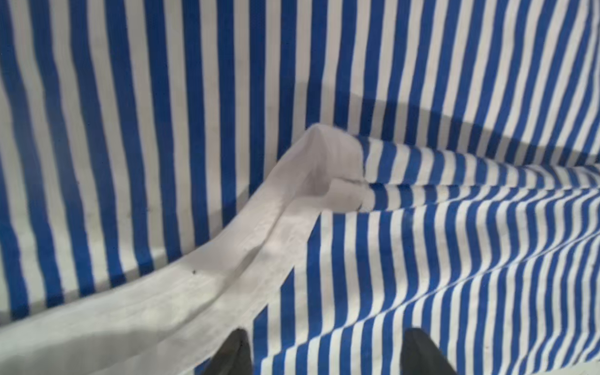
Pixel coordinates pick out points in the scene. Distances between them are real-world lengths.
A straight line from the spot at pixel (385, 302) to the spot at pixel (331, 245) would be 37 mm long.
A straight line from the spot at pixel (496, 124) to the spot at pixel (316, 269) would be 94 mm long.
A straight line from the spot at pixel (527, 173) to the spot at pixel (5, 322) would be 202 mm long.
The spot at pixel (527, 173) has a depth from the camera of 134 mm.
